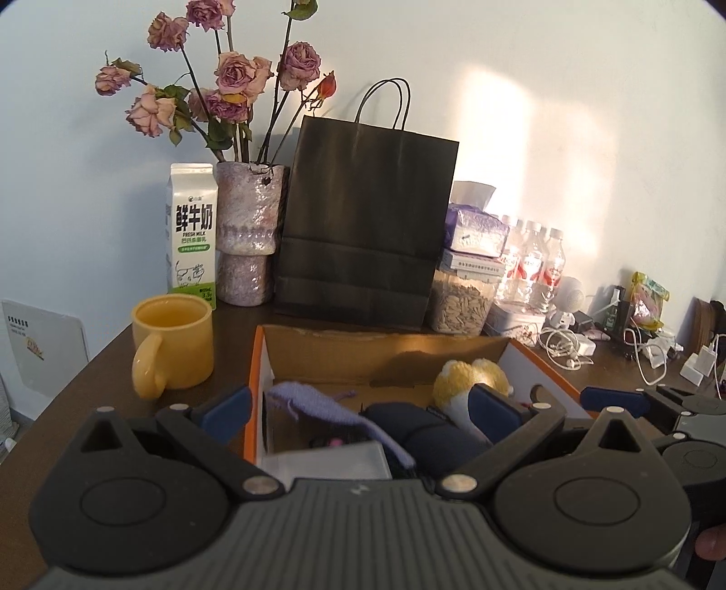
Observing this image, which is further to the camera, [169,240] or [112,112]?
[112,112]

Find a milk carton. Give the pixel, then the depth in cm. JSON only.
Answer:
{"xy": [191, 227], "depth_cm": 44.9}

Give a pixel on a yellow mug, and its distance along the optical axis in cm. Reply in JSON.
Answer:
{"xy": [175, 343], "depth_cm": 30.3}

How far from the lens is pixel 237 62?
32.7 cm

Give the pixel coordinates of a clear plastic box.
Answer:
(327, 461)

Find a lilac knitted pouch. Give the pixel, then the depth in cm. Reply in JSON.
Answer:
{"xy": [313, 402], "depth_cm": 28.3}

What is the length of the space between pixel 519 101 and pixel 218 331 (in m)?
0.711

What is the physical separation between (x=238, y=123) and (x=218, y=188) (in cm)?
11.2

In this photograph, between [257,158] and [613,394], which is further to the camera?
[257,158]

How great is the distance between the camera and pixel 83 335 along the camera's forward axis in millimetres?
677

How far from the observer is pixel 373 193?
20.24 inches

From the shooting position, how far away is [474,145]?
586 mm

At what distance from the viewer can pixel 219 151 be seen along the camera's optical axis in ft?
1.536

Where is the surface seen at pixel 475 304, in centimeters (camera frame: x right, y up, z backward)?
(20.3, -0.3, -57.3)

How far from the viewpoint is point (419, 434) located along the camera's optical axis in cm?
26.3

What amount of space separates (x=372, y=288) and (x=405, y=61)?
1.444 ft

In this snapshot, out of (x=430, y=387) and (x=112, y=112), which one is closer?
(x=430, y=387)

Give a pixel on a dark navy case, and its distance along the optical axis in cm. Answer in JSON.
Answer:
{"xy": [418, 431], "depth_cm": 26.6}

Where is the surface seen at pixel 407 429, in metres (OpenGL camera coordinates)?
(0.040, -0.108, -0.273)

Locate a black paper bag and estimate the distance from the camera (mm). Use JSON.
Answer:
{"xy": [368, 223], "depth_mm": 528}

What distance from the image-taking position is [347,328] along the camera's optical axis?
1.835ft

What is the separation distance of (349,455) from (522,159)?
65.3 centimetres

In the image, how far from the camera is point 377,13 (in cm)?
47.5
